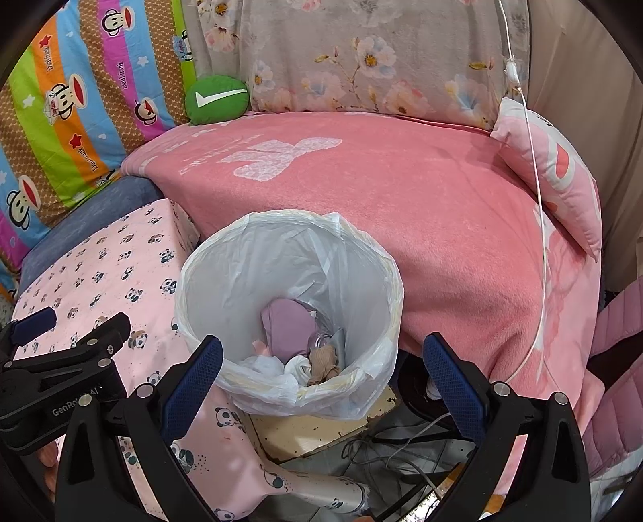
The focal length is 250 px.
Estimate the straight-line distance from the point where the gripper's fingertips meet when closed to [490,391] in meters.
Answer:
0.086

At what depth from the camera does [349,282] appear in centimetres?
35.6

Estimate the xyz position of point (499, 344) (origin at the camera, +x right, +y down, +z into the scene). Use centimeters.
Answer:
(21.5, 9.0, 24.0)

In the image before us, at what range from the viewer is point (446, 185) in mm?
375

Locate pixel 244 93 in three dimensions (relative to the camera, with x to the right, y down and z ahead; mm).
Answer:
(-404, -913, 1005)

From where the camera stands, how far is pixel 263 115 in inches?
37.16

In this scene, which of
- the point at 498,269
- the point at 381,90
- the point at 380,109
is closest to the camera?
the point at 498,269

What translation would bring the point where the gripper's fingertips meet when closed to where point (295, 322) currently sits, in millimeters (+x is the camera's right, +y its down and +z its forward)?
(-48, 52, 287)

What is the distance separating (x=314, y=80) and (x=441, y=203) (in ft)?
2.794

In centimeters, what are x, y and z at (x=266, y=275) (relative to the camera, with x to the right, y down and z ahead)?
(-9.3, 0.8, 40.4)

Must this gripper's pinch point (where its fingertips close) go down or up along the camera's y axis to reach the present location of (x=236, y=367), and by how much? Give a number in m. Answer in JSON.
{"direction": "down", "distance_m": 0.046}

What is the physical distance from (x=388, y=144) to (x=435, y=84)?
383 mm

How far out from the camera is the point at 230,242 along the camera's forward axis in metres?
0.318

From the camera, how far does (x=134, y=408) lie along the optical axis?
53 mm

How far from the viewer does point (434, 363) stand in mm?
94

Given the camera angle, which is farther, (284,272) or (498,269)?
(284,272)

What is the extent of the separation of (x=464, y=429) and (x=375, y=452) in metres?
0.883

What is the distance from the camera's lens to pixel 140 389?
0.203ft

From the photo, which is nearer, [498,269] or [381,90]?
[498,269]

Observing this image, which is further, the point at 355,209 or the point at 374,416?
the point at 374,416

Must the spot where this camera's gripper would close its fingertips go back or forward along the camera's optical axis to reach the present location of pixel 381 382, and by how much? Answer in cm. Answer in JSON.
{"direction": "forward", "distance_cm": 9.5}

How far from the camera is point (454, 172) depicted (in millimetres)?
406

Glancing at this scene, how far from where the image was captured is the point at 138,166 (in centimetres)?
72.9

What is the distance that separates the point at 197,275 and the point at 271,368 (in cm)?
17.4

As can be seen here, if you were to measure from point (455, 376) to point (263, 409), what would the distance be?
18.0cm

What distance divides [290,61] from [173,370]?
115.3cm

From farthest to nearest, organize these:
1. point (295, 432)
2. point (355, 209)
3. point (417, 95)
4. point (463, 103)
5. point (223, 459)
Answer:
point (417, 95)
point (463, 103)
point (295, 432)
point (355, 209)
point (223, 459)
